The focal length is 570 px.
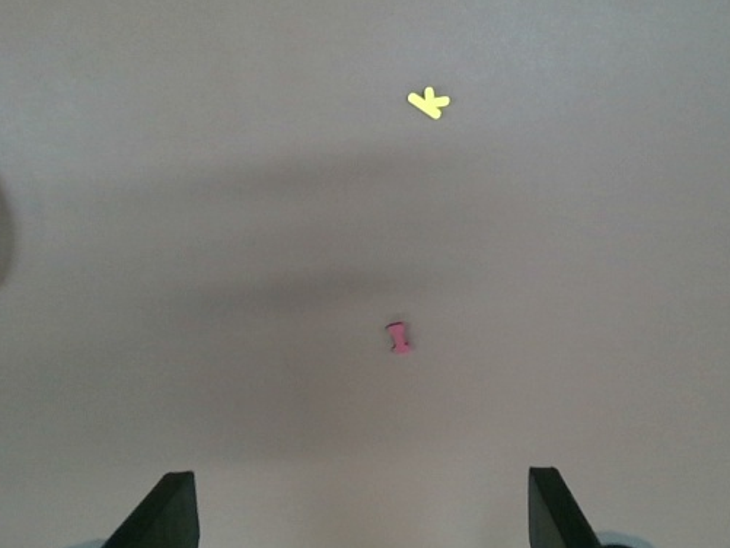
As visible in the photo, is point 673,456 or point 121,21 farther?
point 673,456

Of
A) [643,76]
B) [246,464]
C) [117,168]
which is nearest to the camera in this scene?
[643,76]

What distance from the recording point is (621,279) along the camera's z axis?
1.762 ft

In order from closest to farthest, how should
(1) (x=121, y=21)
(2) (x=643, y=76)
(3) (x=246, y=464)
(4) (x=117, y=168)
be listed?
(2) (x=643, y=76), (1) (x=121, y=21), (4) (x=117, y=168), (3) (x=246, y=464)

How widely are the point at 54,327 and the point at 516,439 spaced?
50.5 centimetres

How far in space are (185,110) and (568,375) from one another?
0.458 metres

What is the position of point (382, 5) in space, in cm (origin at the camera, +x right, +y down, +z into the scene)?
(1.6, -23.4, 48.8)

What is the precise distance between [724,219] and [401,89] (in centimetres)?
32.8

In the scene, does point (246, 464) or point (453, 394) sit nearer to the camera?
point (453, 394)

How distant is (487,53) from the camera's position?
490 mm

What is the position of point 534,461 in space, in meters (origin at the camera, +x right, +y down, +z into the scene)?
(0.185, 0.205, 0.604)

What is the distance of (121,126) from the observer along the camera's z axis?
541mm

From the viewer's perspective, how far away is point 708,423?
0.573 meters

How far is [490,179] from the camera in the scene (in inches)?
20.54

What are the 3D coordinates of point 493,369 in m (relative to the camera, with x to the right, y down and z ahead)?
(0.133, 0.099, 0.577)

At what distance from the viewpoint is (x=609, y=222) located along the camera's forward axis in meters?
0.522

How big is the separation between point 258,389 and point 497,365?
0.254 metres

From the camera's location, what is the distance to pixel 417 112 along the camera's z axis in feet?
1.677

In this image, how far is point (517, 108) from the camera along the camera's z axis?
1.644 feet

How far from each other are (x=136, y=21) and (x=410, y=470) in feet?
1.712

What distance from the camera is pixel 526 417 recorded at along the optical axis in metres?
0.590

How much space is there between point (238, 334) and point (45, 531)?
36.3 cm

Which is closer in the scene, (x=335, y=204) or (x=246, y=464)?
(x=335, y=204)
